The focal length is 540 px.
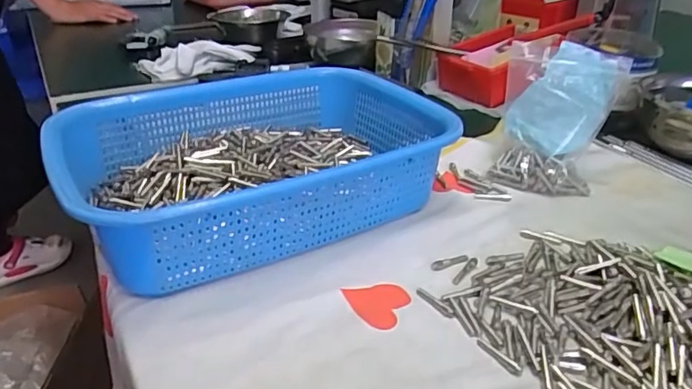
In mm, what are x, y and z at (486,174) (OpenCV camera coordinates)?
(125, -18, 483)

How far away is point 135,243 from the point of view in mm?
313

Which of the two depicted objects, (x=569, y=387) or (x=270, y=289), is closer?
(x=569, y=387)

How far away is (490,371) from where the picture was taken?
0.298m

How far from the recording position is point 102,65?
3.977 feet

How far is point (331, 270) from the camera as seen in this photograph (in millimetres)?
365

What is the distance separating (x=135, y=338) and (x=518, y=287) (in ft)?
0.775

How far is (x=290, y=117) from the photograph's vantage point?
539 mm

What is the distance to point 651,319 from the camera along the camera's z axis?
0.316 m

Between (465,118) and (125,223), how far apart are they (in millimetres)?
456

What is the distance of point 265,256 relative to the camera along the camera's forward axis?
1.189 feet

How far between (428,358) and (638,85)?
40.3 cm

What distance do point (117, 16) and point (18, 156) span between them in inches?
14.70

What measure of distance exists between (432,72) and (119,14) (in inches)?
27.88

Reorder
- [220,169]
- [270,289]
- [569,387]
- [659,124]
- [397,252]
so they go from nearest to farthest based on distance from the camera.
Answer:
[569,387]
[270,289]
[397,252]
[220,169]
[659,124]

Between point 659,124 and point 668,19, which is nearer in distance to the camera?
point 659,124

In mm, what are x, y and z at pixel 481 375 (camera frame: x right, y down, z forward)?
(72, 96, 295)

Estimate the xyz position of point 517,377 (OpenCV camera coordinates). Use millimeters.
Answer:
(91, 97, 294)

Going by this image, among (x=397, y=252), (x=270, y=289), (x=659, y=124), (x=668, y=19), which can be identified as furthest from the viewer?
(x=668, y=19)

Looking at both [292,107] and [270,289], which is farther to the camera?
[292,107]

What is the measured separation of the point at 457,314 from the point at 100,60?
44.46 inches

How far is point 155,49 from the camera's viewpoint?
830mm

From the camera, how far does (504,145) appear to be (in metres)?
0.489
